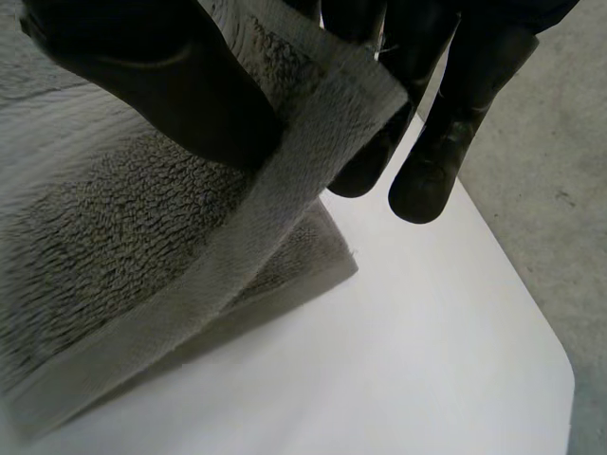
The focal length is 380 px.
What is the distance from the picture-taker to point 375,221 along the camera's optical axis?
373 mm

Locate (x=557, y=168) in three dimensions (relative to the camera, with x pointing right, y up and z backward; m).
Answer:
(0.355, 0.078, -0.511)

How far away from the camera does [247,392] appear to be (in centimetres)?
20.5

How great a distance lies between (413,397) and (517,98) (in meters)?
0.445

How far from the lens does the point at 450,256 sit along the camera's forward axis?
442mm

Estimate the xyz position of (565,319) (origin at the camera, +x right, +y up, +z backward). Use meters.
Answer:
(0.393, -0.142, -0.548)

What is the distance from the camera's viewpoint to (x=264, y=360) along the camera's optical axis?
22.1 cm

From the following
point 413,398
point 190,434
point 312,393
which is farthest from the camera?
point 413,398

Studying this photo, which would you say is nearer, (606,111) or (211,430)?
(211,430)

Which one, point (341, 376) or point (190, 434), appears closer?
point (190, 434)

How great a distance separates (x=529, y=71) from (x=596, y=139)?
0.124 meters

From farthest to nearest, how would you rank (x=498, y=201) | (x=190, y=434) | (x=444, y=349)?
(x=498, y=201)
(x=444, y=349)
(x=190, y=434)

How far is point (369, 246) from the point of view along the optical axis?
34.4 centimetres

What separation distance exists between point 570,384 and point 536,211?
243 millimetres

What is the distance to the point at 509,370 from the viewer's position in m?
0.411

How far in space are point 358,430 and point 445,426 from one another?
0.102 m

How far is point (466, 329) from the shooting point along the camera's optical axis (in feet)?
1.260

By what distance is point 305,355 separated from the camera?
0.241m

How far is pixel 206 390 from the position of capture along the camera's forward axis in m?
0.192

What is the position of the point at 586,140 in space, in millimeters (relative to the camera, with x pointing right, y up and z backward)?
(375, 109, -484)

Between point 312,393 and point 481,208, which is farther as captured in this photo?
point 481,208

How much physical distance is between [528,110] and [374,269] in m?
0.370

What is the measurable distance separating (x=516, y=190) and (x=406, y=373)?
15.21 inches
